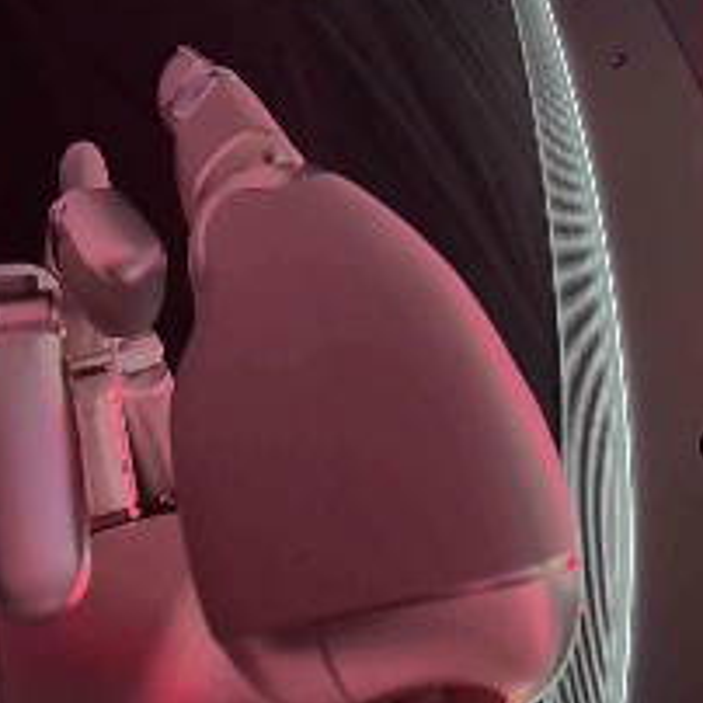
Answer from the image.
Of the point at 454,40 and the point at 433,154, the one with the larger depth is the point at 454,40.
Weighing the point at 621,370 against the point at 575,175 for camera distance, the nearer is the point at 621,370.
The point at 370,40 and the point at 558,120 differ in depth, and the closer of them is the point at 370,40.
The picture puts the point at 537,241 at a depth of 1.57 m.
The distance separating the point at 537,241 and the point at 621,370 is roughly 0.46 m.
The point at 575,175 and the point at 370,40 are 1.01 m apart.
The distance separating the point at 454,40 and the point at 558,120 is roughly 0.62 m.
